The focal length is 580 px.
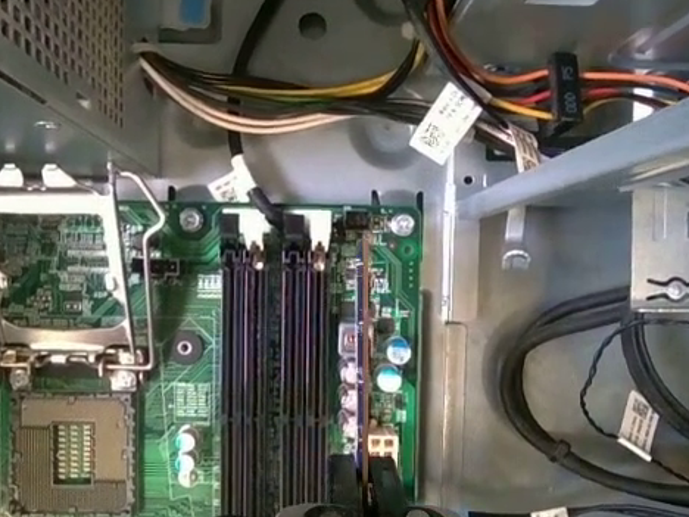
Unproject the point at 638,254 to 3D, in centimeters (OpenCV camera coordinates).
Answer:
(8.1, -0.1, 16.4)

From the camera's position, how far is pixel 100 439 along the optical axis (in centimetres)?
19.1

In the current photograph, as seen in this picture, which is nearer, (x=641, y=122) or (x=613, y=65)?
(x=641, y=122)

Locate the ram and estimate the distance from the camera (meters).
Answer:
(361, 377), 0.193 meters

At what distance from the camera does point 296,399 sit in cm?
19.1

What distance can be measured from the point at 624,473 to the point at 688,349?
0.171ft

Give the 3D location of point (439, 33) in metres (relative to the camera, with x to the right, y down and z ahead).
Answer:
(0.026, -0.061, 0.163)

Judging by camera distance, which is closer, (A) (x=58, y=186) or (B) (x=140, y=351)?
(A) (x=58, y=186)

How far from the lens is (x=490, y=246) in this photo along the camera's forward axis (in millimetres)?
219

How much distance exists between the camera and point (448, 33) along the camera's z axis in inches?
6.46

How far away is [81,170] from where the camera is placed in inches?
6.78

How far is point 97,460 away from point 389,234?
0.126 metres

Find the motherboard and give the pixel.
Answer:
(190, 377)

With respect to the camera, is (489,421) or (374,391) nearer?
(374,391)

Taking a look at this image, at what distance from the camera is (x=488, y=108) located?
0.554 ft

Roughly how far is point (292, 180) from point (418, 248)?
0.167 feet

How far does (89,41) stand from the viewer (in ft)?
0.457

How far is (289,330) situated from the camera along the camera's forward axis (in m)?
0.192

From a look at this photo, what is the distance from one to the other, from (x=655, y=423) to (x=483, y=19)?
15.6 centimetres
